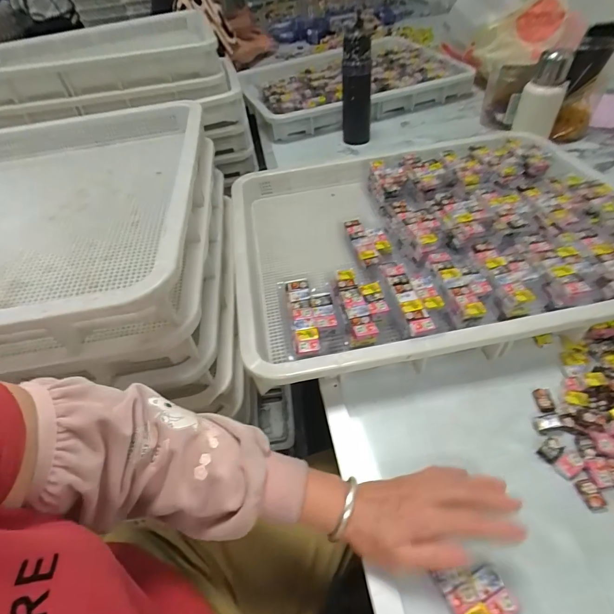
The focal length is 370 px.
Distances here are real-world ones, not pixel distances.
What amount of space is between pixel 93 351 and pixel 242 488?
19.5cm

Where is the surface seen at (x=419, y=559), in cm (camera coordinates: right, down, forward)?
(9.2, 20.7, 30.1)

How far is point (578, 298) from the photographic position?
44.8 cm

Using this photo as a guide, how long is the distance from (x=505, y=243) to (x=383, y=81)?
29.55 inches

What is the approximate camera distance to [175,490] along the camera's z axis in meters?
0.31

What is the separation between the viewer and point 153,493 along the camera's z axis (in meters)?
0.31

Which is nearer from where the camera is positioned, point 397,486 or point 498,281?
point 397,486

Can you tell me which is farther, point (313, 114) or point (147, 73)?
point (313, 114)

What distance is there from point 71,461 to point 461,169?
0.71 metres

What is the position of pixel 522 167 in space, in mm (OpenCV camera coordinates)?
(392, -253, 668)

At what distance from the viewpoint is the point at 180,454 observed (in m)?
0.30

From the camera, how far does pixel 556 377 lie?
447 mm

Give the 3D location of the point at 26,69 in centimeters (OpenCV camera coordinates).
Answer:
(-52.5, -44.5, 68.9)

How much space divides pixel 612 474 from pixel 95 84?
3.415 ft

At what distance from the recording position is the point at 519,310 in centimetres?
45.8

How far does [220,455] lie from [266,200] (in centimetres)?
55.1

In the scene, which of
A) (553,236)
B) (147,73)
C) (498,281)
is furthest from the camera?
(147,73)

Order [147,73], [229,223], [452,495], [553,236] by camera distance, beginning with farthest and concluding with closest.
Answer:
[147,73]
[229,223]
[553,236]
[452,495]

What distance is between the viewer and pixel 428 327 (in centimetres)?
43.1

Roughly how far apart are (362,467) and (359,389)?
0.306 ft

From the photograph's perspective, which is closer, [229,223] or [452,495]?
[452,495]

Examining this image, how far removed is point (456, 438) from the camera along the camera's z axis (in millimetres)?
411

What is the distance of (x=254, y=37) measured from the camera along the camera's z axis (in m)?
1.54
